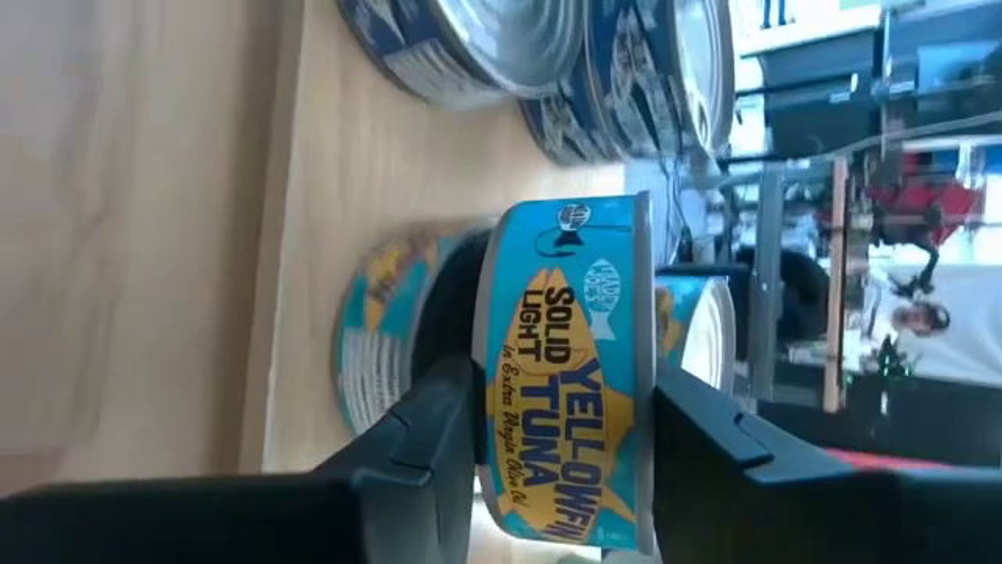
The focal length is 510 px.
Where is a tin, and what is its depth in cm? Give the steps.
Pixel: (567, 373)
Endpoints: (483, 376), (654, 372)
Span in pixels = √((654 - 483)² + (376 - 372)²) = 171 px
Actual span ≈ 3.0 cm
Depth = focal length · actual span / span in pixels = 510 · 3.0 / 171 = 8.9 cm
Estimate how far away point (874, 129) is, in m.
2.78
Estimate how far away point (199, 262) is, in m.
0.15
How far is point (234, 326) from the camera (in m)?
0.16
